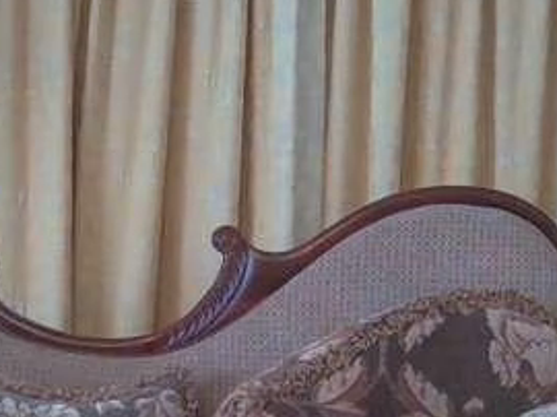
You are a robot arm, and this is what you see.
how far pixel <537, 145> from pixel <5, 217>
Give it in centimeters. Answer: 155.1 cm
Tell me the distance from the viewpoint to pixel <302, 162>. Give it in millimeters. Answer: 2314 mm
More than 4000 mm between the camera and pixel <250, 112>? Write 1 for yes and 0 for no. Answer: 0
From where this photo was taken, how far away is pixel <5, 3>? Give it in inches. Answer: 92.8 in
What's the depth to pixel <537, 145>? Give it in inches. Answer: 93.6 in
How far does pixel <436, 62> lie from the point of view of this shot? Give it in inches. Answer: 94.2 in
